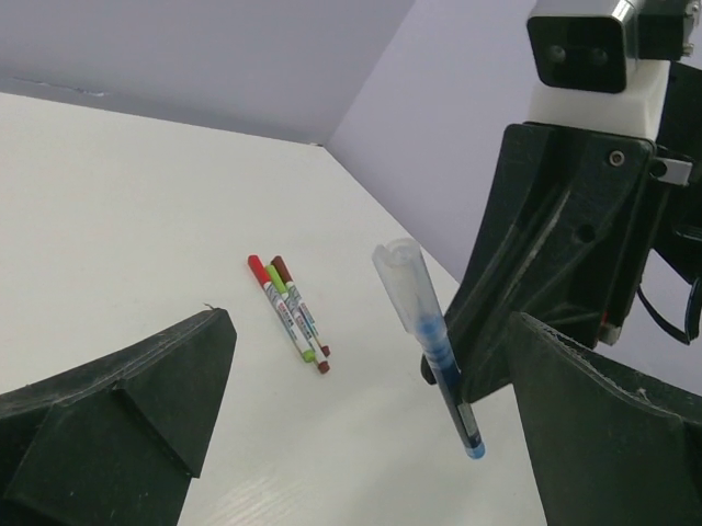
farther target (the point at (291, 342), the point at (213, 84)): The point at (213, 84).
the point at (655, 434) → the point at (161, 316) length: 16 inches.
the point at (213, 84) → the point at (291, 342) length: 18 inches.
camera-to-point at (700, 289) distance: 10 inches.
the point at (191, 73) vs the point at (251, 352) closest: The point at (251, 352).
distance camera to the point at (161, 316): 16 inches.
estimated 3D distance, the point at (191, 73) to the point at (251, 352): 18 inches.
